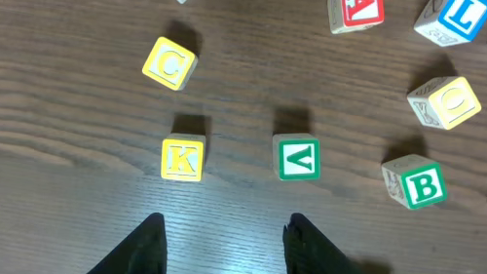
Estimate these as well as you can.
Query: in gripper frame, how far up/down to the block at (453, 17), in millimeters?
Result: It's 39 mm up in the gripper's frame.
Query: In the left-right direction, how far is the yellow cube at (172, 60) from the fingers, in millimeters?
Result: 36 mm left or so.
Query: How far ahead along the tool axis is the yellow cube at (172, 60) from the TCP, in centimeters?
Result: Approximately 15.2 cm.
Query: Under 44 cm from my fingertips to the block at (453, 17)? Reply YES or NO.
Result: YES
